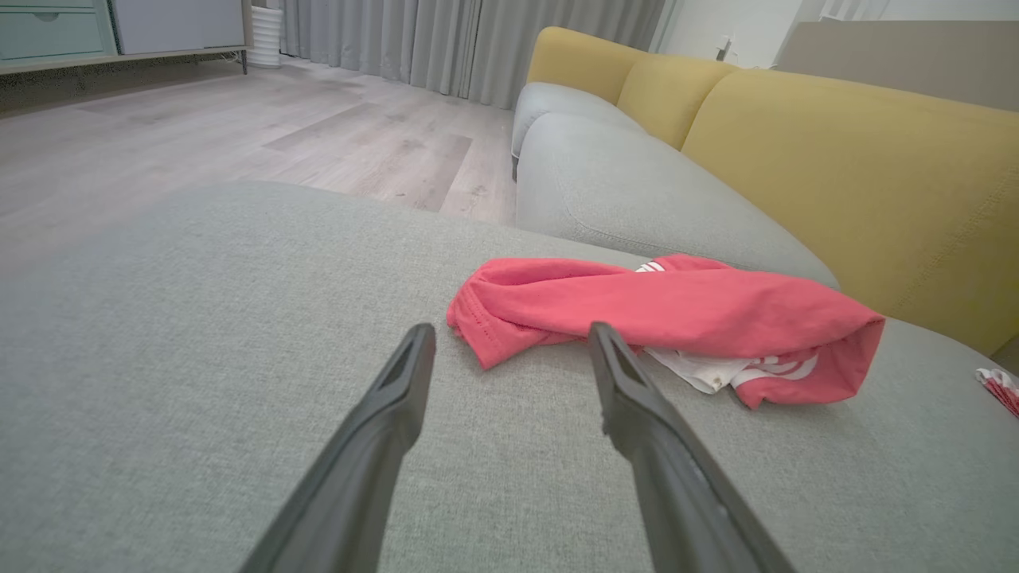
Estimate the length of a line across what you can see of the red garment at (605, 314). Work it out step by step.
True size: about 28.4 cm
Endpoints: (458, 293), (873, 354)
Apparent size = sqrt((873 - 458)^2 + (354 - 293)^2) = 419 px
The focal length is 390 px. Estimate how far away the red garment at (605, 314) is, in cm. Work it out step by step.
Depth = focal length * true size / apparent size = 390 * 28.4 / 419 = 26.4 cm
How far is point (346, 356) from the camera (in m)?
0.228
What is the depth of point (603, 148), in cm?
99.5
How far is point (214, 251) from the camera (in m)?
0.288
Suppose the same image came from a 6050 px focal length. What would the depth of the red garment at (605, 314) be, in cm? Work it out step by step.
Depth = focal length * true size / apparent size = 6050 * 28.4 / 419 = 410.1 cm
